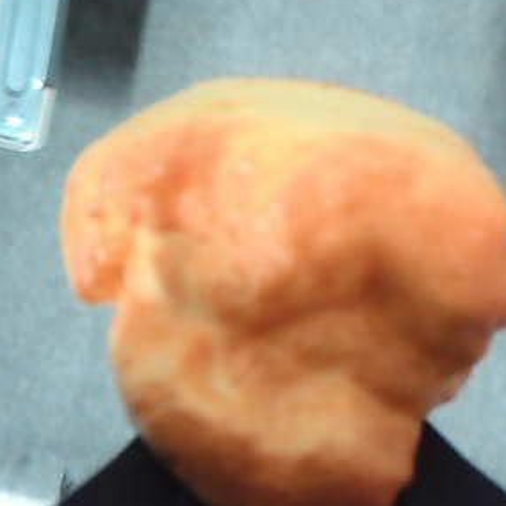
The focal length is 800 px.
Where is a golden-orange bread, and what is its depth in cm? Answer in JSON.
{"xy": [294, 301], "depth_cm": 7.3}
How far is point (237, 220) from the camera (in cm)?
7.5
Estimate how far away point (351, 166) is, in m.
0.077
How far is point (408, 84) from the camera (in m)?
0.257
